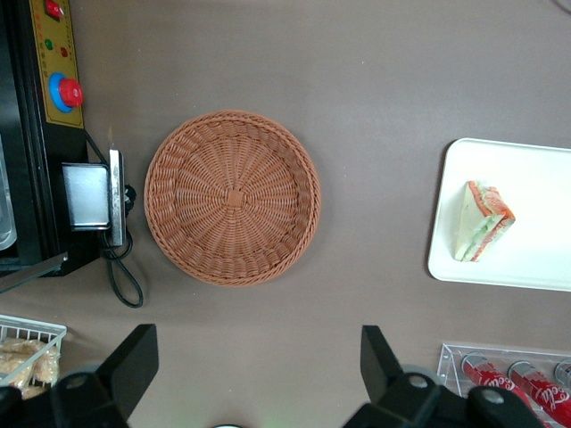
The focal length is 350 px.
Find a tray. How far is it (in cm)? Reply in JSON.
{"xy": [534, 160], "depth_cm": 62.7}
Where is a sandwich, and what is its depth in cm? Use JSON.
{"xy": [482, 232], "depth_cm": 56.4}
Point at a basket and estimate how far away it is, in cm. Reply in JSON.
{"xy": [232, 197], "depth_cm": 60.7}
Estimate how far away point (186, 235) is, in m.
0.620
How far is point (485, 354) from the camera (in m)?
0.688
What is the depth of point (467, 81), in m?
0.604
